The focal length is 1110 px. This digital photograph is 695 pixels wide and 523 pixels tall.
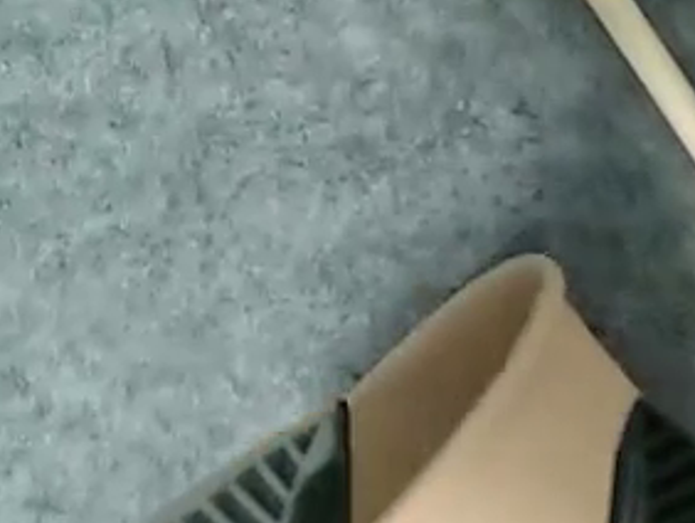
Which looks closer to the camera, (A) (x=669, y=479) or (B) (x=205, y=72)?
(A) (x=669, y=479)

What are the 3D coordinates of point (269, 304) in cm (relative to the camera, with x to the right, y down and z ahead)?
(-1.5, 0.8, 21.6)

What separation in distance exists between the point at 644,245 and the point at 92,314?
10.9 cm

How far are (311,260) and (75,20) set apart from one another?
0.061m

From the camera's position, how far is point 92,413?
0.768ft

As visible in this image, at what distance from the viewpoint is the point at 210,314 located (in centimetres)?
22.0

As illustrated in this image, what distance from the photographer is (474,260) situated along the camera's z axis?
0.201 meters

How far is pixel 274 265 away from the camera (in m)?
0.213

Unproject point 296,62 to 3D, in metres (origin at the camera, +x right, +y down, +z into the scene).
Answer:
(-0.009, -0.035, 0.199)

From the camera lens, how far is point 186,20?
8.01 inches

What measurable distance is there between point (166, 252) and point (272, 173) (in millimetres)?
28

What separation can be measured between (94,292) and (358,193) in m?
0.059

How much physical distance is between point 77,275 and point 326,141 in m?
0.059

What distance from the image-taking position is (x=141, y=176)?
21.5cm

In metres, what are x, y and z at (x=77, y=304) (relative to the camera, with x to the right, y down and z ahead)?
(-0.053, 0.009, 0.228)

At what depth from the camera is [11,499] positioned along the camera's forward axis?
24.6cm

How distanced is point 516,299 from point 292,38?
0.061 m

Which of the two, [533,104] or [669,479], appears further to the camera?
[533,104]

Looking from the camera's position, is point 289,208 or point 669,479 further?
point 289,208

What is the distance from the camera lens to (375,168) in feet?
0.660

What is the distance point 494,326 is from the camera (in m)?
0.181
